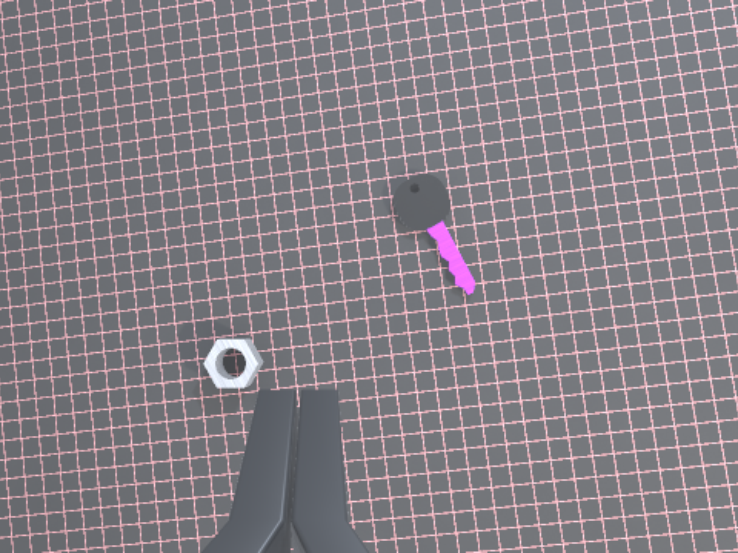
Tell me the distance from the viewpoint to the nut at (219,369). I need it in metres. 0.25m.
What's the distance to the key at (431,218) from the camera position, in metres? 0.25m.
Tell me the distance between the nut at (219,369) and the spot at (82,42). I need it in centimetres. 16cm.
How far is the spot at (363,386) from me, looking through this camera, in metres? 0.25m.
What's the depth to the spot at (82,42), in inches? 11in.
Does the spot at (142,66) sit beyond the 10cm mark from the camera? Yes.
